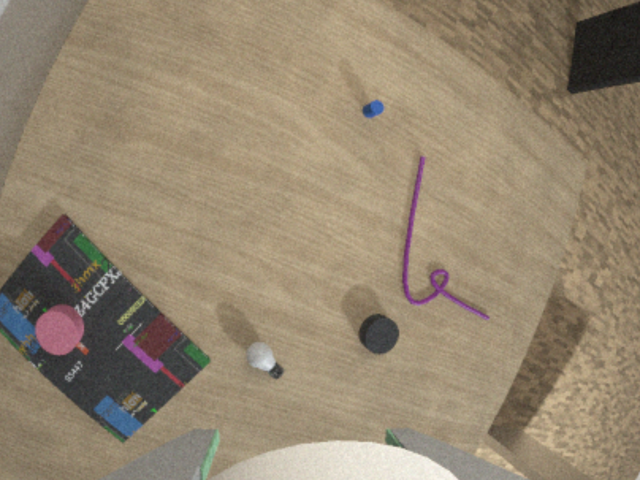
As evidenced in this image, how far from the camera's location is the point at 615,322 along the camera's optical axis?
2.01m

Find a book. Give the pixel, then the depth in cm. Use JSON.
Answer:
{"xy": [114, 339], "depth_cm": 38.7}

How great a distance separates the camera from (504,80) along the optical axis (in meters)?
1.55

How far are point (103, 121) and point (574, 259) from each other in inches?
83.27

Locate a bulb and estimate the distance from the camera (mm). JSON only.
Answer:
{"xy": [263, 360], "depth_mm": 422}

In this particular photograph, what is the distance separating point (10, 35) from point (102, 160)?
31.4 cm

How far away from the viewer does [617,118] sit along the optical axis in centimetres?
186.6

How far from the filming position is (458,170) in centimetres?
51.4

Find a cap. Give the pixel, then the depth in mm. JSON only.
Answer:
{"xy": [59, 330], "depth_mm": 341}

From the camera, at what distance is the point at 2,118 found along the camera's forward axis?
1.609 feet

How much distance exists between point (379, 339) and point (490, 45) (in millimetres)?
1592

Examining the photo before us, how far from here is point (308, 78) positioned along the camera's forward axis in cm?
44.0

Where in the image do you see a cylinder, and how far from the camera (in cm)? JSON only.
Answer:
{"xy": [379, 333], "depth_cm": 47.4}

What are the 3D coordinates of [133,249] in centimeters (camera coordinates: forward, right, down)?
(39.6, -19.9, 0.8)

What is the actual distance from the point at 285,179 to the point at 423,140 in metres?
0.19

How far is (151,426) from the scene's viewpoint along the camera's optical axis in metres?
0.41

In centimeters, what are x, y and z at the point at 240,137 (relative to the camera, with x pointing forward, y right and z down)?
(42.2, -8.6, -11.4)

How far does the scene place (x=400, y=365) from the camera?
20.18 inches
